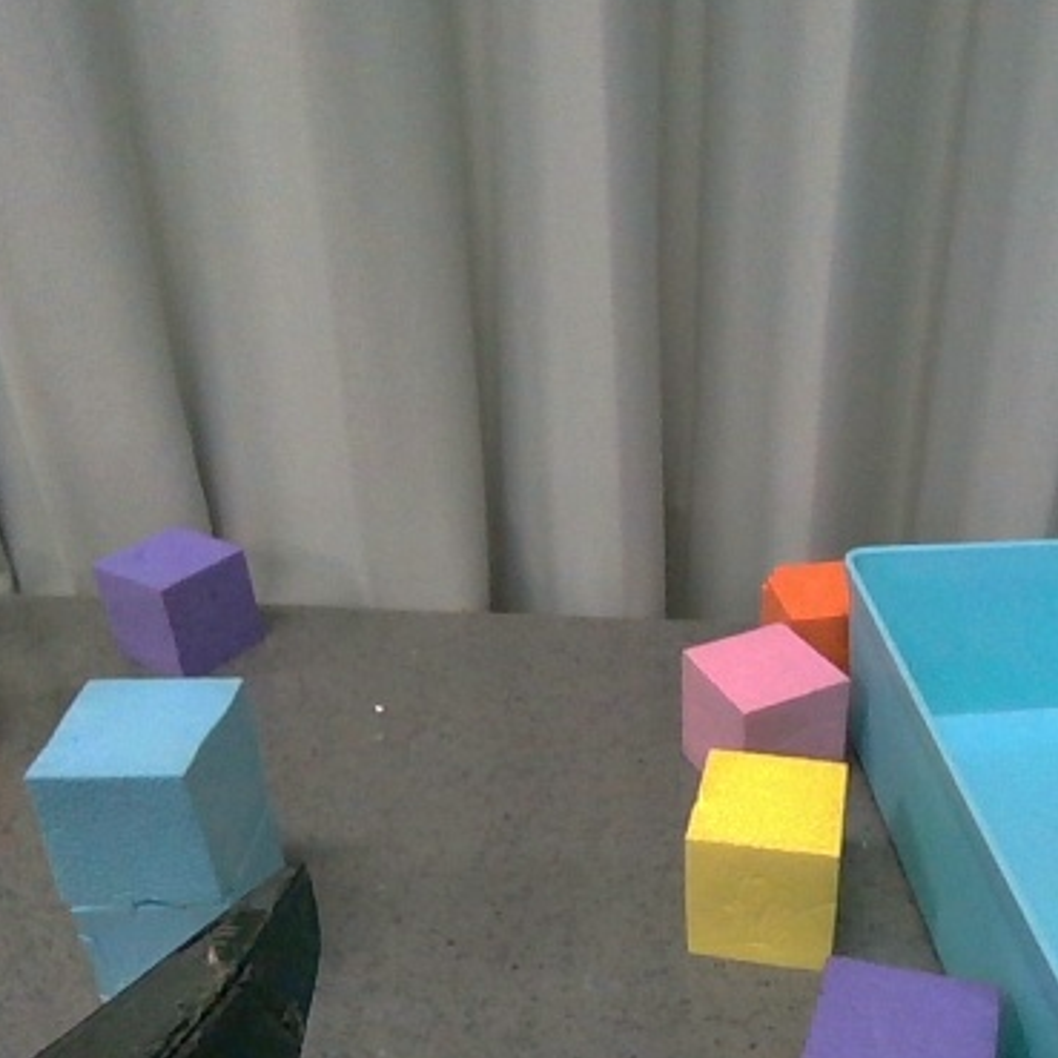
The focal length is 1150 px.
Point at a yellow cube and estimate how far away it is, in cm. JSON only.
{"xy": [766, 824], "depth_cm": 44.2}
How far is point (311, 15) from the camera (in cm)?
54.2
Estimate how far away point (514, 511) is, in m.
0.72
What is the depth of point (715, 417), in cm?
69.6
